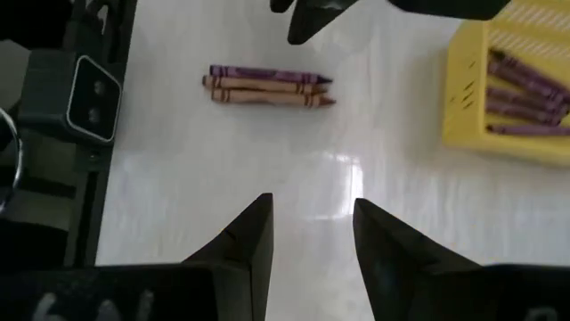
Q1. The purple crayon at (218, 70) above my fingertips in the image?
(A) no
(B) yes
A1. (B) yes

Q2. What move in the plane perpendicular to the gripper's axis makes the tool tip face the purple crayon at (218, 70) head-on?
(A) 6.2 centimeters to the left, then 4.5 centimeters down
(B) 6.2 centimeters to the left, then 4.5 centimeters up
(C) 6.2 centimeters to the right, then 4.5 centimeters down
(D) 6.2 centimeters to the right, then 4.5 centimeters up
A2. (B) 6.2 centimeters to the left, then 4.5 centimeters up

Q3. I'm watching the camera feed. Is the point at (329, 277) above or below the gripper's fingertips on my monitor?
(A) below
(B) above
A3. (A) below

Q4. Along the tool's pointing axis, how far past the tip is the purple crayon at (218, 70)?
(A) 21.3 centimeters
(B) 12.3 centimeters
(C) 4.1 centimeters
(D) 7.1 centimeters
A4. (B) 12.3 centimeters

